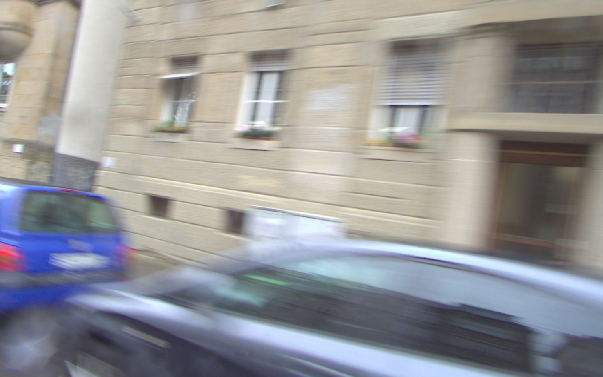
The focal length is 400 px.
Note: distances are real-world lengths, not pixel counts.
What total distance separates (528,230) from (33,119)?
40.5ft

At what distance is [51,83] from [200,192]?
6.74 m

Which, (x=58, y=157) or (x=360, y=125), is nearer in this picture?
(x=360, y=125)

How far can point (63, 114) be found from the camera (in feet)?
37.7

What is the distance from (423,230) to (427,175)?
79 centimetres

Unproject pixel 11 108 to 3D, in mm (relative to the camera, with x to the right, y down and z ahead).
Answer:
(-8821, -2368, 11661)

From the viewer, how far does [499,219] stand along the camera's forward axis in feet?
19.5

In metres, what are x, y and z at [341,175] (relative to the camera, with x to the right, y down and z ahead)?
(0.64, -0.20, 6.63)

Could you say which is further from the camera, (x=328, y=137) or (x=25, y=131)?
(x=25, y=131)

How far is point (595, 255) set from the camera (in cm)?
503

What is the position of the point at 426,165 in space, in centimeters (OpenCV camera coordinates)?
(182, -32, 613)

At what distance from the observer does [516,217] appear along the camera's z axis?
582 centimetres

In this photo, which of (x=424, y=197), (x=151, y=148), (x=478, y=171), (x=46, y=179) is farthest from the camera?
(x=46, y=179)

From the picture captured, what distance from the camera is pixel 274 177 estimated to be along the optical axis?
7.22m

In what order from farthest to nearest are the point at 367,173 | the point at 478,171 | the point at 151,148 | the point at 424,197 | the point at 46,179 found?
the point at 46,179
the point at 151,148
the point at 367,173
the point at 424,197
the point at 478,171

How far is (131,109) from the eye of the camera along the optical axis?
30.0 feet

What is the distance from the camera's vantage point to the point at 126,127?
29.9 feet

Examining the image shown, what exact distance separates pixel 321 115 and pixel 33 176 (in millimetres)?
8734

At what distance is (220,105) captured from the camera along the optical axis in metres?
8.05

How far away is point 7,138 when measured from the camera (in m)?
11.6

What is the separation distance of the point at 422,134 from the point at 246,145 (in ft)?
10.2

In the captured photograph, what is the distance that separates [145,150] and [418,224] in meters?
6.07

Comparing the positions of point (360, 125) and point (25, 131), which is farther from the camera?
point (25, 131)
